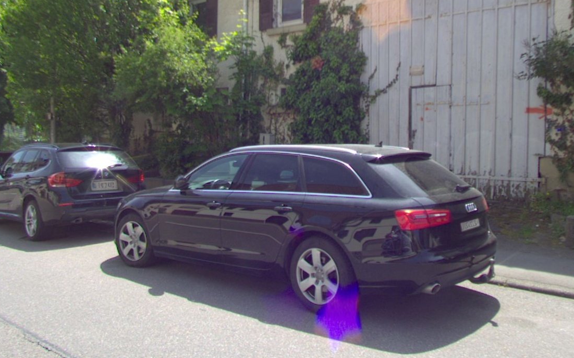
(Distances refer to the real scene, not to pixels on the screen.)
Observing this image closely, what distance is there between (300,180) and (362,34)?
6549 mm

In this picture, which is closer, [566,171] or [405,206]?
[405,206]

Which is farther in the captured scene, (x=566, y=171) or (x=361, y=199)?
(x=566, y=171)

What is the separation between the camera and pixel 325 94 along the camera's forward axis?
1099 centimetres

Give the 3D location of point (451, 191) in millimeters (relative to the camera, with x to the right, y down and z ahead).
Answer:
(1404, 99, 4421)

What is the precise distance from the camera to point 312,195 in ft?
15.4

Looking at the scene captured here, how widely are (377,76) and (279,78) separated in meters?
2.67

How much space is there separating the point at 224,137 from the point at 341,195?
23.7 feet

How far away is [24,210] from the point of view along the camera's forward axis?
8.54 m

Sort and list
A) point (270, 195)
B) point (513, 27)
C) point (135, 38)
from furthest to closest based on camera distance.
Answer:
point (135, 38) > point (513, 27) > point (270, 195)

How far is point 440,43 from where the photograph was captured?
9289 mm

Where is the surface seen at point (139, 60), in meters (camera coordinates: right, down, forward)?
(-3.14, -2.47, 11.09)

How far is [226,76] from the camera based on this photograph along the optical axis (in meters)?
13.3

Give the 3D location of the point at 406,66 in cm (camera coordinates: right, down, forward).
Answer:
(231, -211, 984)

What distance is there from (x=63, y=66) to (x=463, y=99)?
9.33 meters

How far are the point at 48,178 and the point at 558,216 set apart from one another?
26.1ft

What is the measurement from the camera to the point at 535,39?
27.0ft

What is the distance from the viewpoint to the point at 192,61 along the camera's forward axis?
11162 mm

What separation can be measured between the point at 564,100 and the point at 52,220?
8.02 metres

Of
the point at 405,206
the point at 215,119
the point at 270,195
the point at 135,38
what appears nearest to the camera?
the point at 405,206

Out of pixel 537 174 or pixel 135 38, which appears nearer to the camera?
pixel 537 174

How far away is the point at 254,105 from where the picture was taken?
40.3ft

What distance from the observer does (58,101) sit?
14.5 metres
